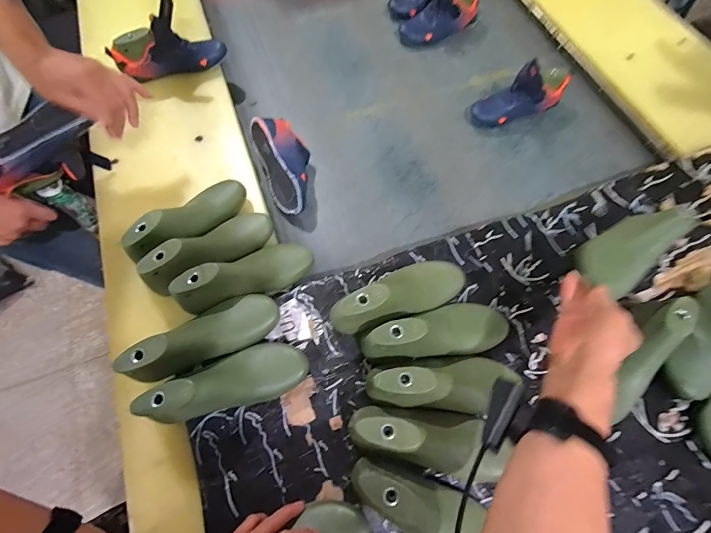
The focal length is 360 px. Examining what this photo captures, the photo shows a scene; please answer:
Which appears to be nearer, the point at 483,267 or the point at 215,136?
the point at 483,267

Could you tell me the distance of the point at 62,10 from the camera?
123.2cm

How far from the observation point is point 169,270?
1.626ft

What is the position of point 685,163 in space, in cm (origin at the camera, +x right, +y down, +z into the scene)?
(60.0, -18.7, 65.4)

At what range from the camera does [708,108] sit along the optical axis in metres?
0.740

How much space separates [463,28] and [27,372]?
166.2 centimetres

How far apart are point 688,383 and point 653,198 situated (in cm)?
31.8

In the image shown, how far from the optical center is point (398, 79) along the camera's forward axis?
31.38 inches

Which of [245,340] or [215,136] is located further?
[215,136]

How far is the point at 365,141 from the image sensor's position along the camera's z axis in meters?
0.736

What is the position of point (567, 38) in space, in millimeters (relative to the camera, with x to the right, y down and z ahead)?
(499, -535, 846)

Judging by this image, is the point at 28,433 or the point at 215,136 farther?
the point at 28,433

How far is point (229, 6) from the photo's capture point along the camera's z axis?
0.876m

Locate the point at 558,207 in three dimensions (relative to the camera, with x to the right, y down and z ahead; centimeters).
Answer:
(34.3, -9.9, 60.9)

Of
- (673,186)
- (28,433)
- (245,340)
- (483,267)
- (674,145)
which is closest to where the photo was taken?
(245,340)

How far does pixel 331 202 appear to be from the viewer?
677 mm

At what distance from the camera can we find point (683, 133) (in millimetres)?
729

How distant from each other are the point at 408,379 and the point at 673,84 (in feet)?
2.879

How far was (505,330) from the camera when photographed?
492 millimetres

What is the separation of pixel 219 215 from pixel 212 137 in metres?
0.220

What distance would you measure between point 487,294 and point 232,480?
0.426m

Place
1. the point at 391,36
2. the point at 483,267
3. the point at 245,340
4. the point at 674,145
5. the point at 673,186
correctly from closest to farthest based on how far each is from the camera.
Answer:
the point at 245,340, the point at 483,267, the point at 673,186, the point at 674,145, the point at 391,36

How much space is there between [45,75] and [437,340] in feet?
1.967
